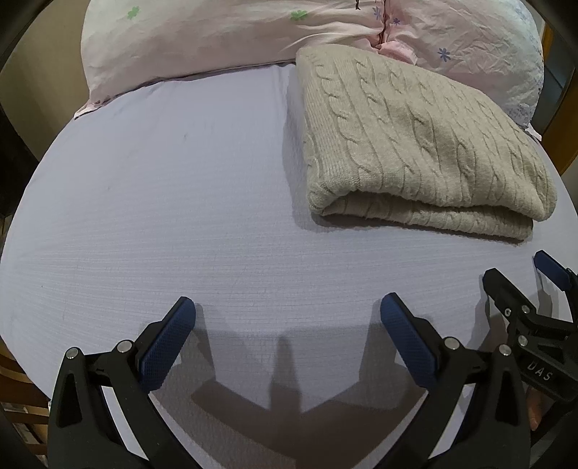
Query: farther from camera: pixel (x=330, y=277) than pixel (x=402, y=328)?
Result: Yes
Query: What's the camera depth reading for the lilac bed sheet at (x=163, y=217)? Reply in plain English.
Result: About 14.9 cm.
Query: Give the depth of pixel (x=228, y=347) relative to the camera. Reply in plain English.
Result: Maybe 11.1 cm.
Query: Farther one, pixel (x=337, y=337) or pixel (x=438, y=223)? Reply in plain English.
Result: The farther one is pixel (x=438, y=223).
Query: Tell me the distance from the viewpoint to pixel (x=371, y=125). Reply in plain English.
Result: The camera is 13.3 cm from pixel (x=371, y=125).
Query: Estimate how far from the lens pixel (x=320, y=221) is. Reply in plain English.
Result: That's 14.8 cm.
